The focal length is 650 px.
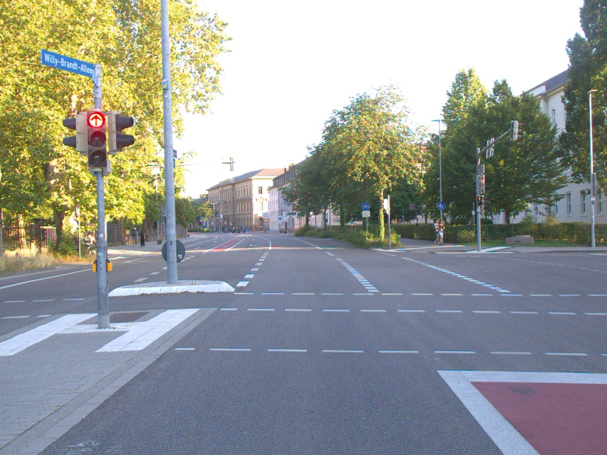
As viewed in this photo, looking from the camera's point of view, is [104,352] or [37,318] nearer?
[104,352]

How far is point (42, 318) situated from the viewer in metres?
12.0

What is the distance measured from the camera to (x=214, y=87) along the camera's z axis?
4237 centimetres

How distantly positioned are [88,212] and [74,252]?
2430mm

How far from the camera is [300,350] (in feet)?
26.7

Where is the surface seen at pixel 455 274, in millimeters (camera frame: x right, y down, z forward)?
(4893, 1423, 20757)

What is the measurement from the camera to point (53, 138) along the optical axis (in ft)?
86.8

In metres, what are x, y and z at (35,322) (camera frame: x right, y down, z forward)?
(-4.62, 1.57, 11.31)

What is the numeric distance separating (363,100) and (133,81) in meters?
20.2

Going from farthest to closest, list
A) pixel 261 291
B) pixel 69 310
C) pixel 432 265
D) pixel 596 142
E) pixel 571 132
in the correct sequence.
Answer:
1. pixel 571 132
2. pixel 596 142
3. pixel 432 265
4. pixel 261 291
5. pixel 69 310

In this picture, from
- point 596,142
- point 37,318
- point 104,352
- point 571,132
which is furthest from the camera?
point 571,132

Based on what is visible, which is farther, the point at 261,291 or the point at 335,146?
the point at 335,146

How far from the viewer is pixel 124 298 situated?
593 inches

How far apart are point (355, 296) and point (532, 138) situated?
1362 inches

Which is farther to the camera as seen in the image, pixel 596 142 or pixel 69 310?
pixel 596 142

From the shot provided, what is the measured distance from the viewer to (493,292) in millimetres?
15197

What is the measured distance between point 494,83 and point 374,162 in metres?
12.2

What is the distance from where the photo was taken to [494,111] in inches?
1813

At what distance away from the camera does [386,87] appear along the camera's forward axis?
4356 cm

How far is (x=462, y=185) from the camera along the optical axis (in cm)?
4488

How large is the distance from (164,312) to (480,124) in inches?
1491

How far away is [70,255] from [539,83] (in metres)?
48.6

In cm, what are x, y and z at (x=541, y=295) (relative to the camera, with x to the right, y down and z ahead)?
(546, 149, 1474)
